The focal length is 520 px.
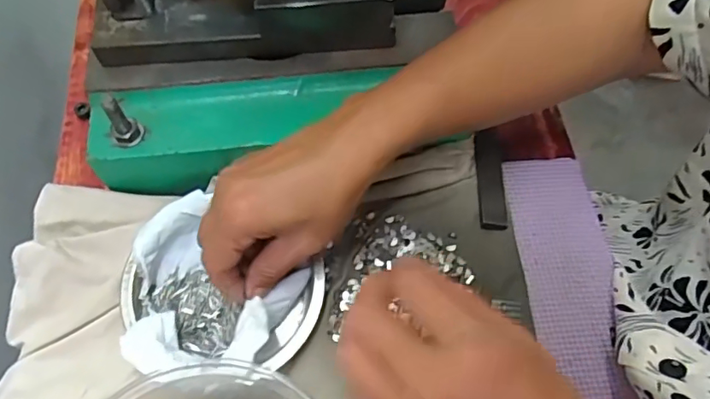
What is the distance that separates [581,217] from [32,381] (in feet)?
1.256

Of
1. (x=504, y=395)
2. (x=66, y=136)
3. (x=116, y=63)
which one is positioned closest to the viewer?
(x=504, y=395)

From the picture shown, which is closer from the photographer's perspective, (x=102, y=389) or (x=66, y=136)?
(x=102, y=389)

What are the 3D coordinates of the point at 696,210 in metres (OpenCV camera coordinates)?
(0.226, 0.008, 0.349)

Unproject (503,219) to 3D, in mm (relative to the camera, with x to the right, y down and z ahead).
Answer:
(101, 14, 357)

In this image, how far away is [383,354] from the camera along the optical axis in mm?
202

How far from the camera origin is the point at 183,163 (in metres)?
0.351

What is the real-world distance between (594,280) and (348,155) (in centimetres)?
19.5

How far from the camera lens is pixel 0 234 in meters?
0.609

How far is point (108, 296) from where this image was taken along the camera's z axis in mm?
336

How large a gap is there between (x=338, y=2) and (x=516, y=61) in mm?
113

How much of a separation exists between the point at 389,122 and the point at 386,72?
0.278ft

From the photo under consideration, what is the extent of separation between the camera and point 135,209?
1.178 feet

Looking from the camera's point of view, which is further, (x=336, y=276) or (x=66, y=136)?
(x=66, y=136)

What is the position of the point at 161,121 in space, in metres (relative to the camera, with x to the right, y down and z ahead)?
(-0.128, -0.051, 0.348)

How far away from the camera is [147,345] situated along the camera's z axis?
0.984 ft

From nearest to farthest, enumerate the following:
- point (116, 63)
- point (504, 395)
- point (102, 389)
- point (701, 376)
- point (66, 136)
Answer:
point (504, 395) → point (701, 376) → point (102, 389) → point (116, 63) → point (66, 136)

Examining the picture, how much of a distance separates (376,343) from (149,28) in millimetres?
266

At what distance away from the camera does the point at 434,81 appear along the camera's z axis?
11.41 inches

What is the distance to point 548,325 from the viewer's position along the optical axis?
1.112 feet

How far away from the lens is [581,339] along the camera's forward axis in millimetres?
334

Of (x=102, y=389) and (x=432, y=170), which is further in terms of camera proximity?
(x=432, y=170)

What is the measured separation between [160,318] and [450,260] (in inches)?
7.46
